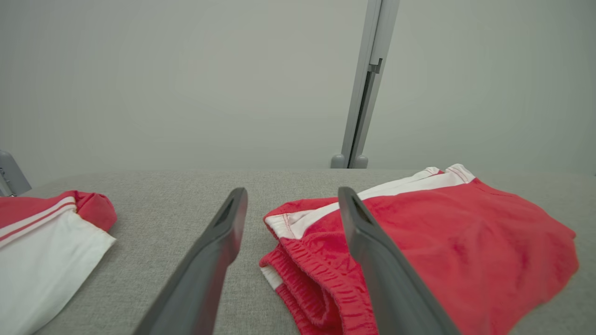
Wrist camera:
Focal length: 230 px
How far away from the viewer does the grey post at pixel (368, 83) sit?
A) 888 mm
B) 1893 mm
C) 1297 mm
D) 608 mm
D) 608 mm
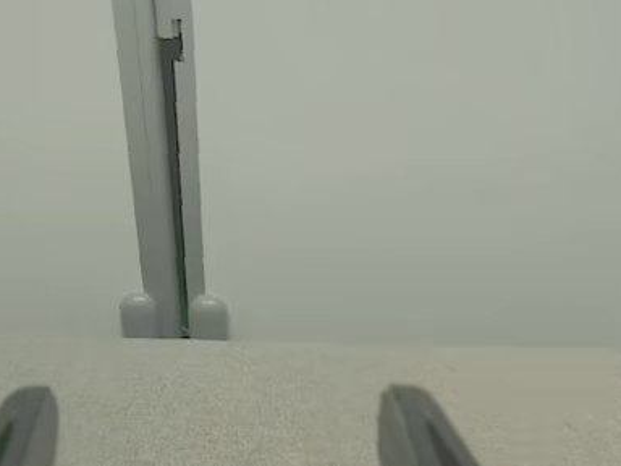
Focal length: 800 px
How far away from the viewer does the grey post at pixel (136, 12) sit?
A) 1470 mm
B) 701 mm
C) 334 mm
B) 701 mm
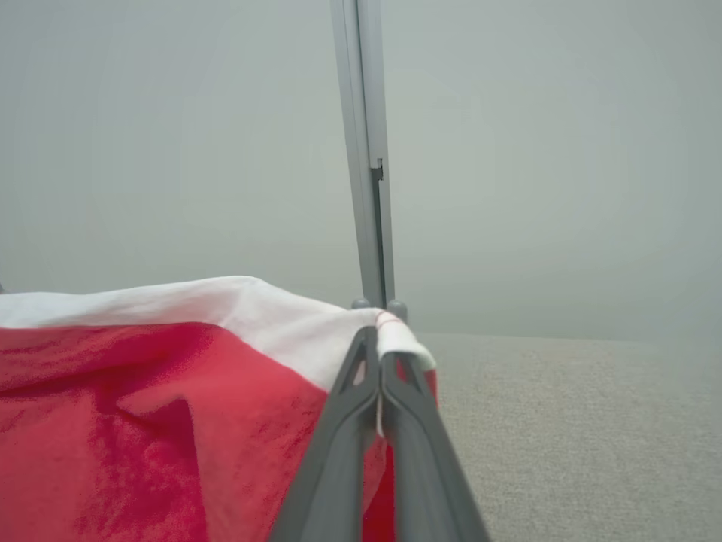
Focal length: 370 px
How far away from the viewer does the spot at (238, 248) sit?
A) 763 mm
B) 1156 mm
A) 763 mm
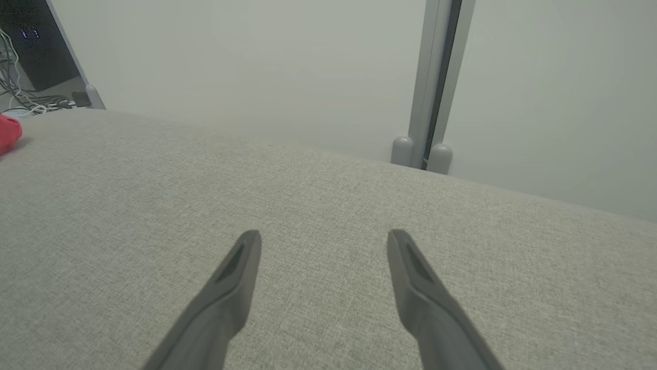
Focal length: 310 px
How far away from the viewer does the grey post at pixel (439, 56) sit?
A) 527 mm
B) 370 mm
A) 527 mm
